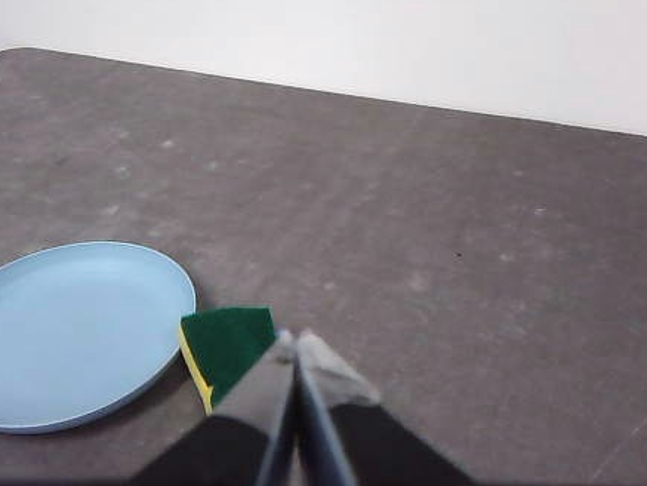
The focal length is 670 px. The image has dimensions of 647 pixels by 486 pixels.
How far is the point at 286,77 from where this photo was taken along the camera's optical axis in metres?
0.882

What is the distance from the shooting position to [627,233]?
2.013 feet

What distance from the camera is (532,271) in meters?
0.572

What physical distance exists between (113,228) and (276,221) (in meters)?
0.156

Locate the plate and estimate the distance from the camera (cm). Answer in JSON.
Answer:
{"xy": [57, 332], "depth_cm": 51.6}

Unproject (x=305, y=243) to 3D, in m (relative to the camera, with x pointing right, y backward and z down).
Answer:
(-0.016, -0.609, 0.001)

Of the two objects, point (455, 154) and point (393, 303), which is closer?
point (393, 303)

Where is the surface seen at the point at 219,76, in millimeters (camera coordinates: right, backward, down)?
(-144, -917, -232)

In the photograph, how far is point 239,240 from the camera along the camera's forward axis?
614mm

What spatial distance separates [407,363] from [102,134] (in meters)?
0.489

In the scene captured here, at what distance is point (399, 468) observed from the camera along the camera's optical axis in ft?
0.273

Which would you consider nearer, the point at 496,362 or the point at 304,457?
the point at 304,457

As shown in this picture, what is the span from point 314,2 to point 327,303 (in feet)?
1.419

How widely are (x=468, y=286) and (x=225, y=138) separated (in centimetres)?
35.4

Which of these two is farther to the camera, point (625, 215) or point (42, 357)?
point (625, 215)

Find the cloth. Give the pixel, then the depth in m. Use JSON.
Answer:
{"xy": [224, 348], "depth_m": 0.449}

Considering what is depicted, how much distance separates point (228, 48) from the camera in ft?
2.911

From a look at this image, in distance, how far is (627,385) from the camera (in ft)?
1.559

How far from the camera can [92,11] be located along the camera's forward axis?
928mm
